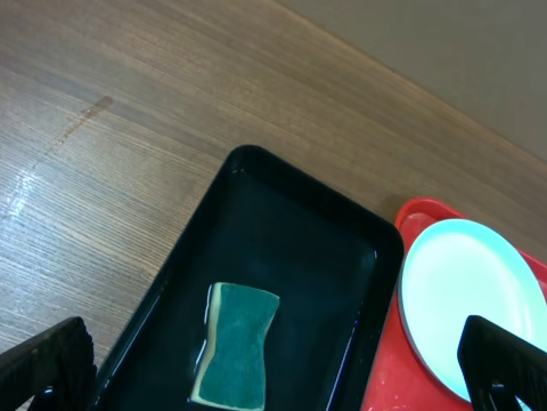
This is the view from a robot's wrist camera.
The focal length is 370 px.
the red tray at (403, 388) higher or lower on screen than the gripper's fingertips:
Lower.
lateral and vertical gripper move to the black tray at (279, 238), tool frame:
Right 0.003 metres, down 0.110 metres.
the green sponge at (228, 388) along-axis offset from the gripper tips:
0.112 metres.
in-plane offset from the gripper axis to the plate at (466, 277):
Right 0.209 metres, down 0.176 metres.
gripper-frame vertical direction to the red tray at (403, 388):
Down.
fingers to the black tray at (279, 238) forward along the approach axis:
0.233 metres.
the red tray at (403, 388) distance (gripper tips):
0.303 metres.
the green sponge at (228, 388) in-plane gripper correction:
Left 0.034 metres, down 0.166 metres.
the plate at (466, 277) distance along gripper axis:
0.258 metres.
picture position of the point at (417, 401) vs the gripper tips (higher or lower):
Lower.
